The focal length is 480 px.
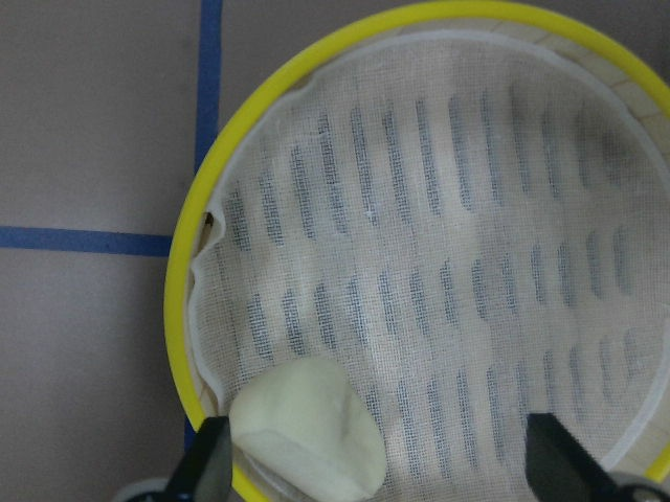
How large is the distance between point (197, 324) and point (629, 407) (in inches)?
7.68

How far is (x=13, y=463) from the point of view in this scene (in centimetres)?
23.4

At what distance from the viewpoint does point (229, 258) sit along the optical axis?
197mm

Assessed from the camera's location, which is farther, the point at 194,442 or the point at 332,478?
the point at 332,478

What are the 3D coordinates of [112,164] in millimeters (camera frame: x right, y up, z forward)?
(-105, 39, 223)

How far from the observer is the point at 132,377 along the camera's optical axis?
23.5 cm

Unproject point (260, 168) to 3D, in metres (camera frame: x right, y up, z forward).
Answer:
(-0.032, 0.033, 0.195)

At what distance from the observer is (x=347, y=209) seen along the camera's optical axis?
0.212 meters

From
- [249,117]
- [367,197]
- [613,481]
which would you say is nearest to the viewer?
[613,481]

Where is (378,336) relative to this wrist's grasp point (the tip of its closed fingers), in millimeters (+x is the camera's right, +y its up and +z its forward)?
(6, 19, 59)

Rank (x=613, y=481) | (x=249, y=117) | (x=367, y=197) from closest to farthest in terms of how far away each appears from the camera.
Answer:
(x=613, y=481) < (x=249, y=117) < (x=367, y=197)

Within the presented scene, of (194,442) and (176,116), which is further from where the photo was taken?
(176,116)

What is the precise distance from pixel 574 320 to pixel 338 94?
0.490 feet

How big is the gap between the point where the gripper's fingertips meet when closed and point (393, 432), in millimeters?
69

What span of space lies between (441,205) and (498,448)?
0.119 metres

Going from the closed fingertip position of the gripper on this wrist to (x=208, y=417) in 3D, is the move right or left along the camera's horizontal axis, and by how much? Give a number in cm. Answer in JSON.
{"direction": "left", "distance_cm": 5.0}

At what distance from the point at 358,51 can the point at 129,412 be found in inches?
7.78

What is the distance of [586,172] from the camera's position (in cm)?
21.7

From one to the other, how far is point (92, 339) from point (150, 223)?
6.3 centimetres

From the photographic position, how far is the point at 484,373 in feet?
0.741

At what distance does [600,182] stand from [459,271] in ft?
0.245

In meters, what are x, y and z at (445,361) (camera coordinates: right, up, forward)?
(0.049, -0.051, 0.223)

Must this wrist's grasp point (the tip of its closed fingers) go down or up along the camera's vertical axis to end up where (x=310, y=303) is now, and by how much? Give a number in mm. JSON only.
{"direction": "up", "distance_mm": 35}

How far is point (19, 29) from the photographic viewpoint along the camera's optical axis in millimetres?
213

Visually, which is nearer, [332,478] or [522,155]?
[332,478]

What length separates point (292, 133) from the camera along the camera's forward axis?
0.195m

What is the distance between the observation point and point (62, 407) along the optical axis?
0.233 meters
